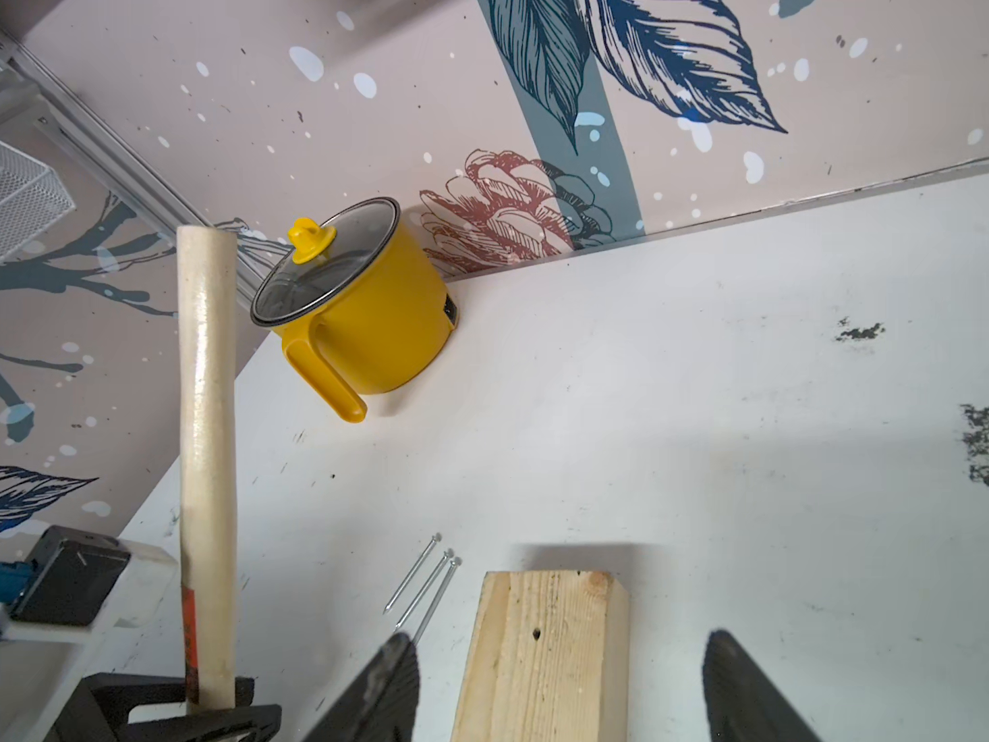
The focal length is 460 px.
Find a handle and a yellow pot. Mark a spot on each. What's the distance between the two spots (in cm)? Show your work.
Handle: at (303, 356), depth: about 38.9 cm
Yellow pot: at (353, 300), depth: about 40.4 cm
Gap in the image plane: about 6.0 cm
Depth gap = 40.4 - 38.9 = 1.5 cm
Straight-line distance = sqrt(gap in the image plane^2 + depth gap^2) = sqrt(6.0^2 + 1.5^2) = 6.2 cm
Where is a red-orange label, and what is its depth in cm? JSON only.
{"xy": [187, 614], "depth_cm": 23.8}
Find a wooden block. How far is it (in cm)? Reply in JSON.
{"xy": [538, 741], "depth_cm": 21.1}
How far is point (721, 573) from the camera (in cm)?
25.9
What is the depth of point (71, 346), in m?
0.57
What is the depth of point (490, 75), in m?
0.43
